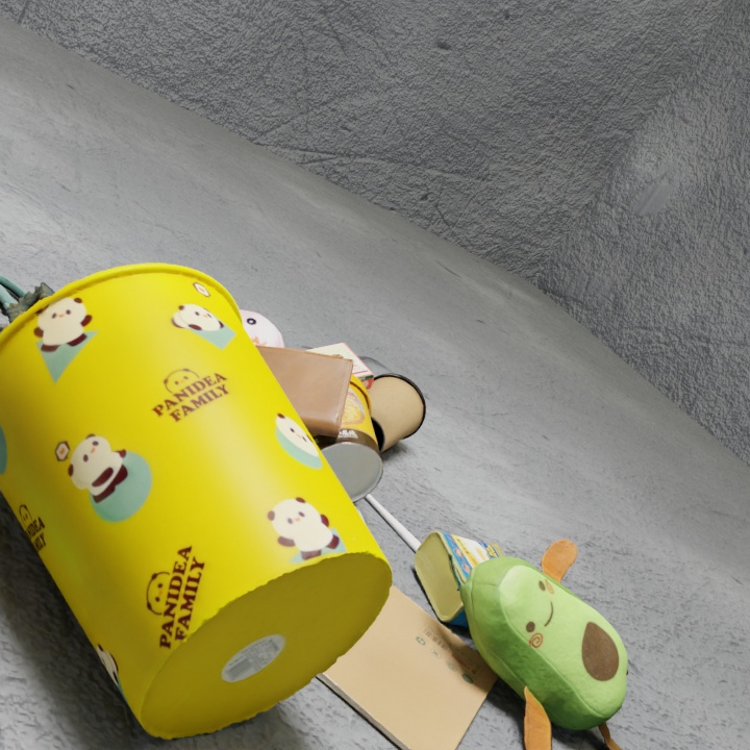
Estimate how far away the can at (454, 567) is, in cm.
97.7
